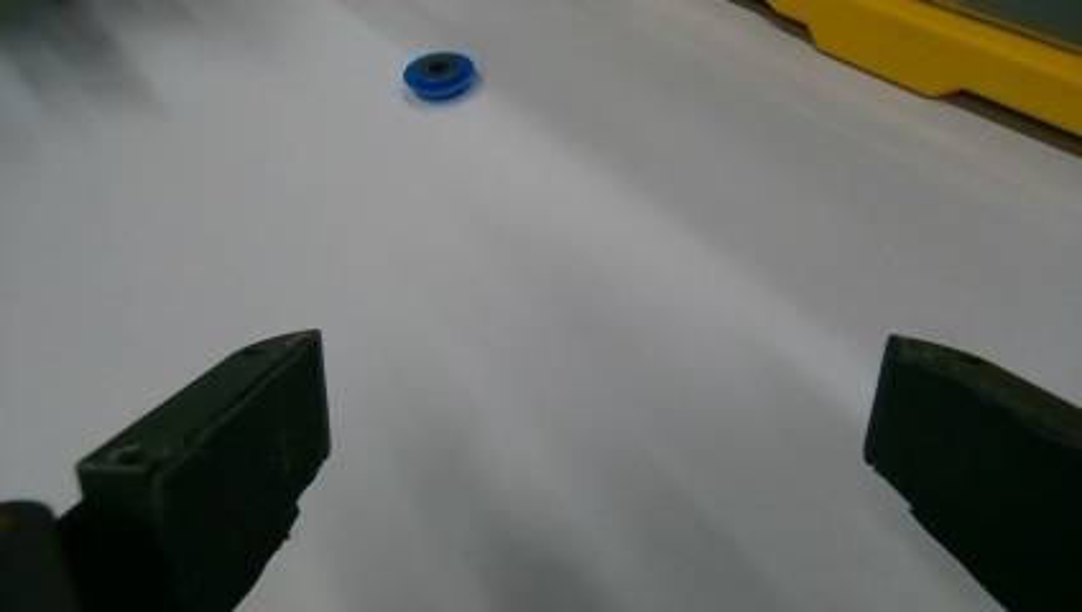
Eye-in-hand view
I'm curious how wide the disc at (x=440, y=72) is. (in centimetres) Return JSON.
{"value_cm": 2.9}

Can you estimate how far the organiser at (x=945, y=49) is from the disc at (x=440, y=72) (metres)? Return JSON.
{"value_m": 0.192}

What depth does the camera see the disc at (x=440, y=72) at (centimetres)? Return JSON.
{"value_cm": 23.2}

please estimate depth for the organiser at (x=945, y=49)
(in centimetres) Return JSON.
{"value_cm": 20.0}

